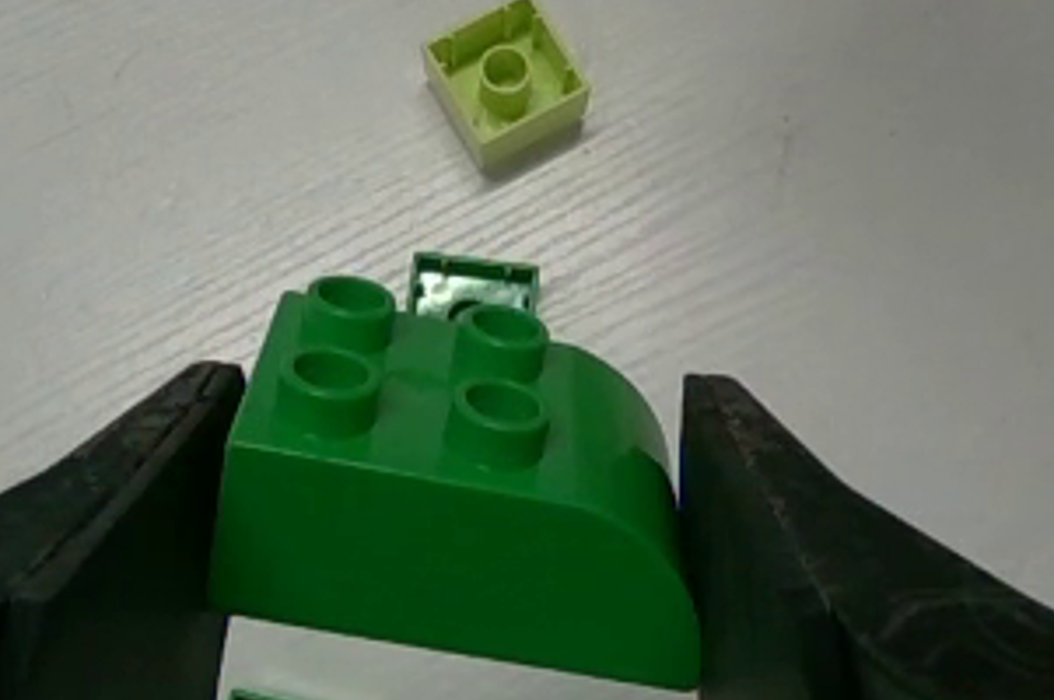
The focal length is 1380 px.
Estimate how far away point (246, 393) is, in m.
0.129
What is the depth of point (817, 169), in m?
0.365
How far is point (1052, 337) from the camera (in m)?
0.354
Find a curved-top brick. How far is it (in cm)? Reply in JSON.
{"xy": [439, 446], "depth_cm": 12.6}
